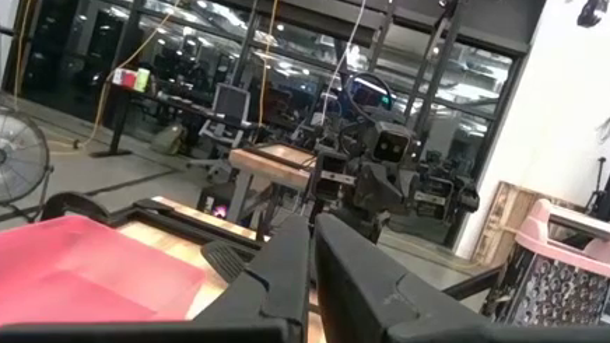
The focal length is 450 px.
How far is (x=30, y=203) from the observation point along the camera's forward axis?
2849mm

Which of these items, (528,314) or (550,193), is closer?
(528,314)

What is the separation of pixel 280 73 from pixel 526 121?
2.755 meters

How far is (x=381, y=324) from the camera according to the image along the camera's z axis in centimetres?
6.3

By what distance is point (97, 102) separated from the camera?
5043 millimetres

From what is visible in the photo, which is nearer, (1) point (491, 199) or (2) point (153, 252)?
(2) point (153, 252)

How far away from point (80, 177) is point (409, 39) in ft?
12.346

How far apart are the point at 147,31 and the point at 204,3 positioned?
0.736 meters

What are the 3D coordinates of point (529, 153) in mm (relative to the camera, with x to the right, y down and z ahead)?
(2414, -201, 5046)

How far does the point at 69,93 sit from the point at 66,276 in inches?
205.06

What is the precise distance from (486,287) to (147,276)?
1.731 feet

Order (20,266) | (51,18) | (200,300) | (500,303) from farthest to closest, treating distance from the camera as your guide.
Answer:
(51,18)
(500,303)
(200,300)
(20,266)

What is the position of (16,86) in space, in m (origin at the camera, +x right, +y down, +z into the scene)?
(-3.327, -0.982, 4.941)

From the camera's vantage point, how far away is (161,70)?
201.99 inches

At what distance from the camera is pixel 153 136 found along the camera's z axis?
17.363 ft

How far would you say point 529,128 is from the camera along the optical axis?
5.033m

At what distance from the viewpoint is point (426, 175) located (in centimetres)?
63.6

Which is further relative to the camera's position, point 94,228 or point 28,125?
point 28,125

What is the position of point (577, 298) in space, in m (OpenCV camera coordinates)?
(0.360, 0.169, 0.628)

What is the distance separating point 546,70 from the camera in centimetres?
498.6

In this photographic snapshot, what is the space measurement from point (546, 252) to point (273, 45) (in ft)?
16.107

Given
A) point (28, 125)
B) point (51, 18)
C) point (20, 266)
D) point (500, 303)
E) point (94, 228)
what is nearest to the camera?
point (20, 266)

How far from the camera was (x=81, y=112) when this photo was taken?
5041 mm
